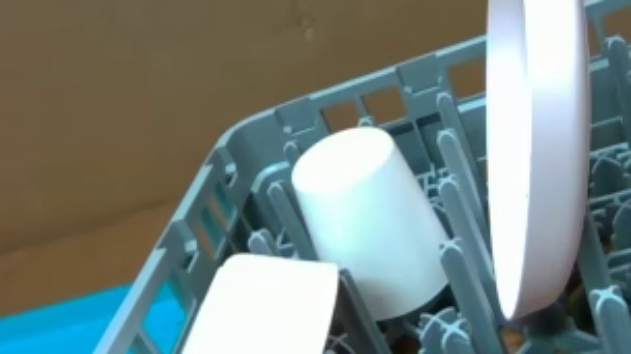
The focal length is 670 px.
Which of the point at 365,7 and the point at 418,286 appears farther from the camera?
the point at 365,7

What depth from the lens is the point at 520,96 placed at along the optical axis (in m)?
0.334

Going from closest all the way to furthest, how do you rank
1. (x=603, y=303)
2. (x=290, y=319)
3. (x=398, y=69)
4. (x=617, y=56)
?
(x=603, y=303)
(x=290, y=319)
(x=617, y=56)
(x=398, y=69)

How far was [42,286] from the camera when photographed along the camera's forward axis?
2.172 feet

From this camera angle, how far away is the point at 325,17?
23.12 inches

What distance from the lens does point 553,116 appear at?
20.6 cm

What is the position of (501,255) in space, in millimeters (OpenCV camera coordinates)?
(90, 38, 322)

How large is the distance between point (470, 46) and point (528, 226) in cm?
24.6

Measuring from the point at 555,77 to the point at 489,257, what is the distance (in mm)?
150

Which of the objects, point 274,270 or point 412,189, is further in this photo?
point 412,189

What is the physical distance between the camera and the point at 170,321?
1.612 ft

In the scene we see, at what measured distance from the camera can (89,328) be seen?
535 mm

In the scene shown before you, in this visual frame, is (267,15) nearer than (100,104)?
Yes

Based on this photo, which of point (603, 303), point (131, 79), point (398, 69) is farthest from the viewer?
point (131, 79)

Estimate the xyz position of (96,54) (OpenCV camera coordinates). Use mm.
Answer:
(-209, -117, 648)

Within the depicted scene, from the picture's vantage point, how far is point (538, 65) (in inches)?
8.13

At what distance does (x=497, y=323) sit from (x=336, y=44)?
35.4 cm

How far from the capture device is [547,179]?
211 millimetres

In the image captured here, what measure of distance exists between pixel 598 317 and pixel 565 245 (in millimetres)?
27

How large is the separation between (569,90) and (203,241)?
0.273 meters

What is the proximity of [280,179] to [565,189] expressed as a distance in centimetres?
31.2

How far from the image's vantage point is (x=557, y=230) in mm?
220

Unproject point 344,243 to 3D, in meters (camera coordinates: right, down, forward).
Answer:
(0.015, 0.033, 0.334)
